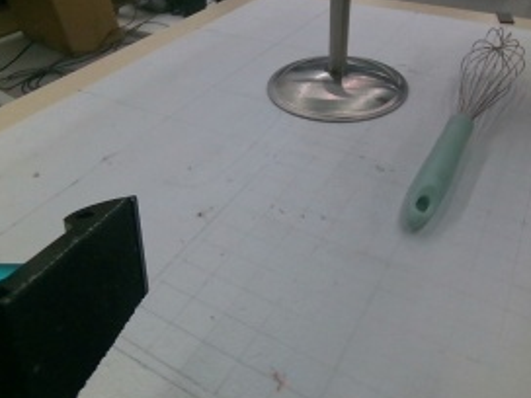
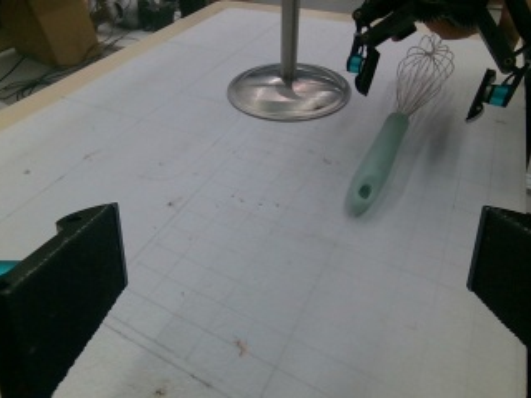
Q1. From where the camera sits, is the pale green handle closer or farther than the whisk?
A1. closer

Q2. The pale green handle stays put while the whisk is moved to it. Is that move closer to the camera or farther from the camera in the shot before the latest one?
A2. closer

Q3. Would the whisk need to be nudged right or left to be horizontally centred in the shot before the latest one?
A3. left

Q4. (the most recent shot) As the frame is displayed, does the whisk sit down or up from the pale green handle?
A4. up

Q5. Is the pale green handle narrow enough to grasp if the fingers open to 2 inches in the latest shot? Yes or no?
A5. yes

